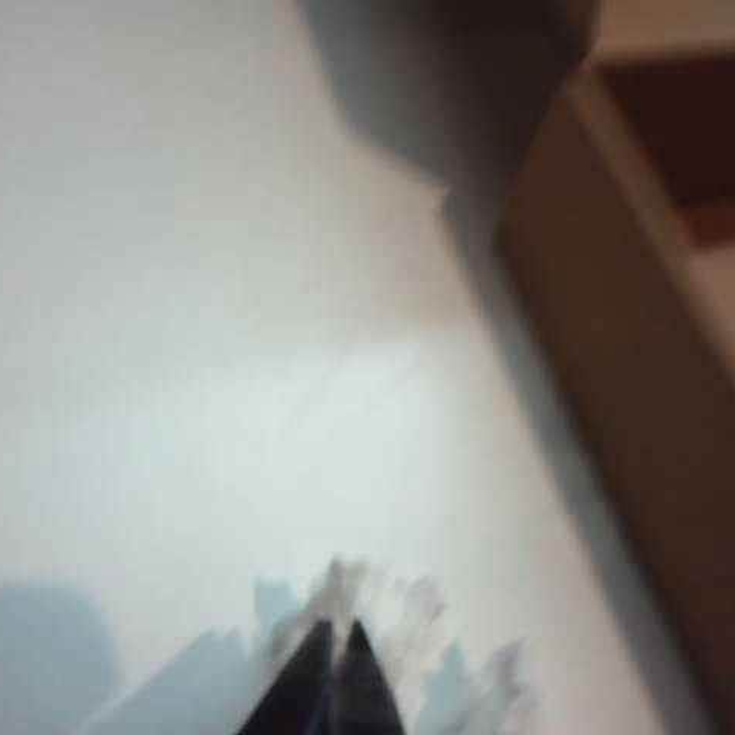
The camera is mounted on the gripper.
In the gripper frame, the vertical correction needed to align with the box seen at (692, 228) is 0.6 centimetres up.
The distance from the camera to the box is 23.8 centimetres.
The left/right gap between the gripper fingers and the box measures 10.5 centimetres to the right.
